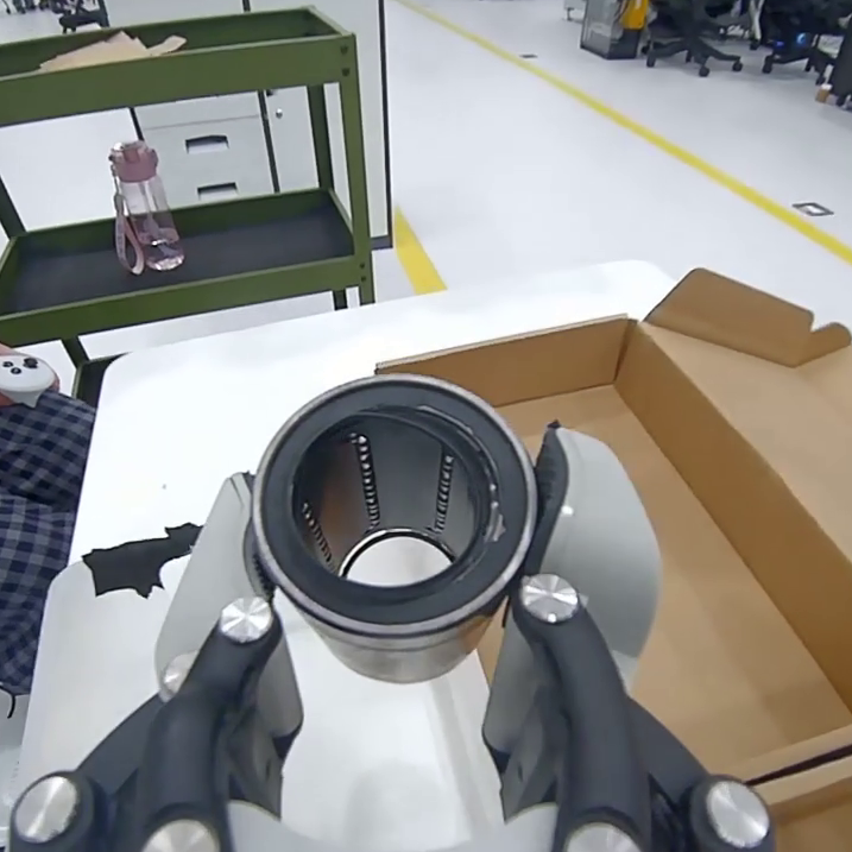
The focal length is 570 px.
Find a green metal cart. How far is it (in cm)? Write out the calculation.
Pixel: (64, 286)
Opposite edges: (68, 36), (108, 328)
Apparent size = √((108 - 68)² + (328 - 36)²) = 295 px
Physical size ≈ 49.9 cm
Distance from the camera = focal length · physical size / apparent size = 570 · 49.9 / 295 = 96.4 cm
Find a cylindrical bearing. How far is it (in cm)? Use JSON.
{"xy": [386, 456], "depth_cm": 12.6}
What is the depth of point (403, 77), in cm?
367.2
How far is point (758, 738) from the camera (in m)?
0.297
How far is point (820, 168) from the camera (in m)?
2.487
